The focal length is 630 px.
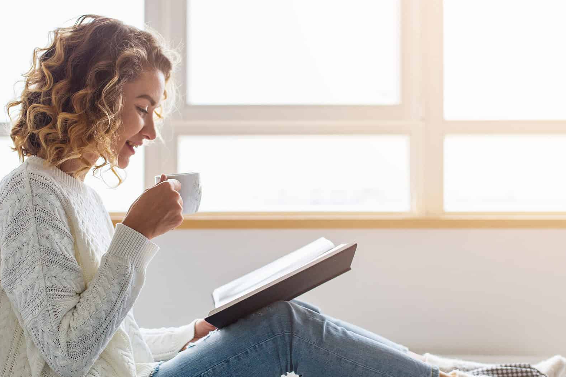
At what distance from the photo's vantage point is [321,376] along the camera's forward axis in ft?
3.60

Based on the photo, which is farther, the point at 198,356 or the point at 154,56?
the point at 154,56

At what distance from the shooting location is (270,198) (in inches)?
88.7

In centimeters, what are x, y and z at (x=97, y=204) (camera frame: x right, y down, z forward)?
(-39, 3, 128)

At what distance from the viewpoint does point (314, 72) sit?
7.41ft

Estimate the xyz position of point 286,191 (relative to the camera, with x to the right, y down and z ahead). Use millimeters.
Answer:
(10, 12, 2249)

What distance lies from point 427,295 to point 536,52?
0.96 m

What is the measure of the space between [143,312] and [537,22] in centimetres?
171

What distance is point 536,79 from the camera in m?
2.27

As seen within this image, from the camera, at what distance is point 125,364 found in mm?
1065

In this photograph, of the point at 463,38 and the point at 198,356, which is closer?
the point at 198,356

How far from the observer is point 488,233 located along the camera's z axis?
6.84ft

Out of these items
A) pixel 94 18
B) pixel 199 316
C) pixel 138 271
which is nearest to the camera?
pixel 138 271

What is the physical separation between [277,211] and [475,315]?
2.46ft

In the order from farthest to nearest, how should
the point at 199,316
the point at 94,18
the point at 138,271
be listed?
the point at 199,316 → the point at 94,18 → the point at 138,271

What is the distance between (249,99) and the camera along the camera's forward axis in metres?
2.26

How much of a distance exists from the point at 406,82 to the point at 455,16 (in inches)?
11.5

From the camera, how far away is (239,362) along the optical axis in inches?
41.4

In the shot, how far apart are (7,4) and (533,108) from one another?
195cm

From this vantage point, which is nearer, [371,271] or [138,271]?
[138,271]

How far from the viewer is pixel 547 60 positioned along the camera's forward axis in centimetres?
227

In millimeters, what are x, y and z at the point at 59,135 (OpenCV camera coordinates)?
(-405, -95, 1121)

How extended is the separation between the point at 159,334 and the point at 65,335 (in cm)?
41
